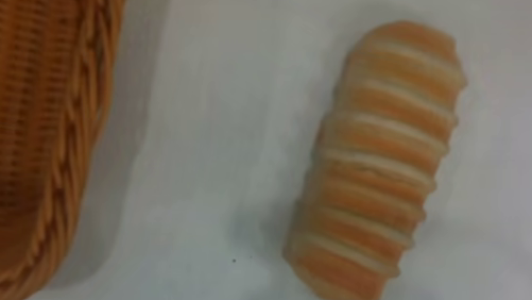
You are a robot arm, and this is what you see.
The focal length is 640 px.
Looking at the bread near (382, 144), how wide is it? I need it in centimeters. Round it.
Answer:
6 cm, roughly.
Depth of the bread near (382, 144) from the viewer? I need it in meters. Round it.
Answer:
0.31 m from the camera.
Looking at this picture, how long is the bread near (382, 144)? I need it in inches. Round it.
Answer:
That's around 6 in.
